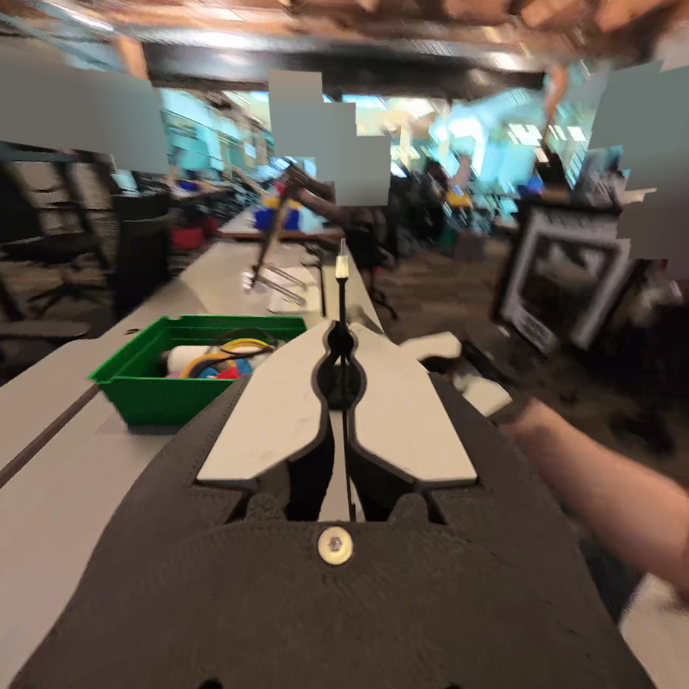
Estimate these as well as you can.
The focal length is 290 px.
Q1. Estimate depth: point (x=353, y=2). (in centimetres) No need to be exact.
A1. 434 cm

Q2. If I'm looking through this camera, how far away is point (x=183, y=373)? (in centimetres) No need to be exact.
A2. 46 cm

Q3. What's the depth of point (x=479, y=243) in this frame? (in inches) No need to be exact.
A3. 160 in

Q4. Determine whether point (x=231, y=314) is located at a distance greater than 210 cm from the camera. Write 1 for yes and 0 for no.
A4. 0

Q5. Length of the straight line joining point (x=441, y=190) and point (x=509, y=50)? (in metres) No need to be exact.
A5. 2.60 m

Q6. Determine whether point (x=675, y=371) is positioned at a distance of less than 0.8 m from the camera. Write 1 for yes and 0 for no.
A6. 0

